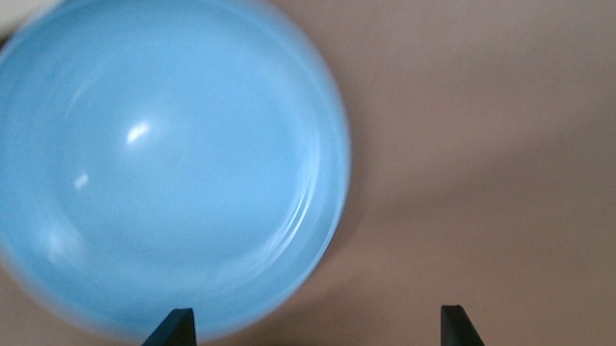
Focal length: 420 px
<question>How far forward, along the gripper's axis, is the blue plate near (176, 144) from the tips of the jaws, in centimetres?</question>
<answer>8 cm ahead.</answer>
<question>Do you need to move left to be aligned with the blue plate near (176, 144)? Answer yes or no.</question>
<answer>yes</answer>
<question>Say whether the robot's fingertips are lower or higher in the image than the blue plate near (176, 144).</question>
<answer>The robot's fingertips are lower in the image.</answer>
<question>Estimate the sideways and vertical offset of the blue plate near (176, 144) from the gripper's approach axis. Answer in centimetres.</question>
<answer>It's 9 cm to the left and 6 cm up in the gripper's frame.</answer>
